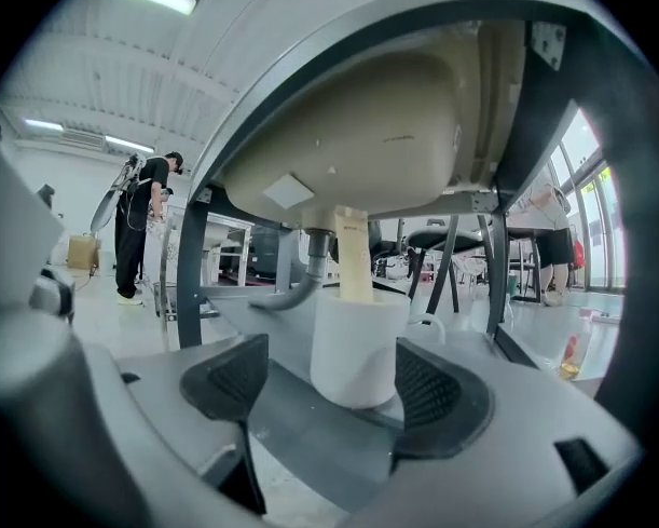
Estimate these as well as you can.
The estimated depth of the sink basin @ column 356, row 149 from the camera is 15.3 centimeters.
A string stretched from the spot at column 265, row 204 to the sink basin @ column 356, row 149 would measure 22.6 centimeters.
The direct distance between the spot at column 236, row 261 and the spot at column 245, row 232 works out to 80.3 centimeters.
